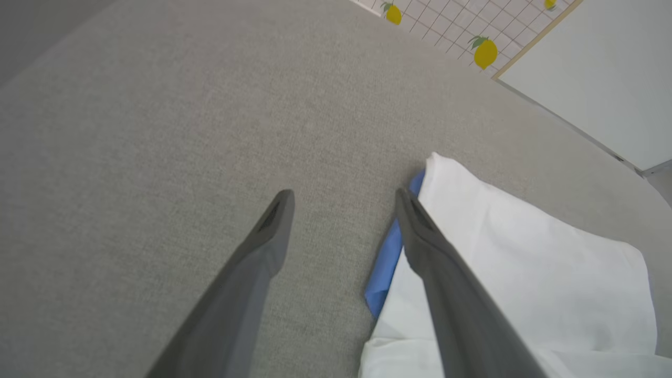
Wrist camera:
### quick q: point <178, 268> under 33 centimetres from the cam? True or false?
true

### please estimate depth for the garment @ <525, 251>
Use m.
around 0.234 metres

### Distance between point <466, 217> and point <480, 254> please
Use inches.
around 1.3 inches

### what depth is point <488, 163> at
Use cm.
around 29.8 centimetres

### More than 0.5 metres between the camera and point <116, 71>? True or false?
false

